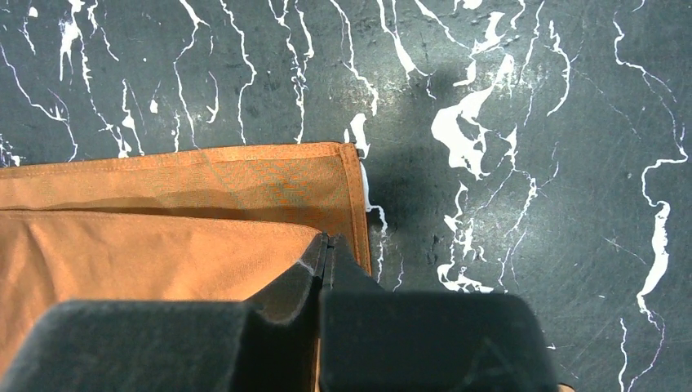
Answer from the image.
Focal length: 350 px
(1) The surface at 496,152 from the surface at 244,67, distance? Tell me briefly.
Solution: roughly 138 millimetres
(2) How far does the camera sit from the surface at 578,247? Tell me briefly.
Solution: Maybe 177 millimetres.
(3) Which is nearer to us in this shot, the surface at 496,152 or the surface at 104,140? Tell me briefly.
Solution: That would be the surface at 496,152.
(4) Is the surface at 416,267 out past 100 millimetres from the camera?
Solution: Yes
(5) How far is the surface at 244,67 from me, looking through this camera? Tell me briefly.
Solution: 189 millimetres.
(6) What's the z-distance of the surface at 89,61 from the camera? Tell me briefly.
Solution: Close to 207 millimetres.
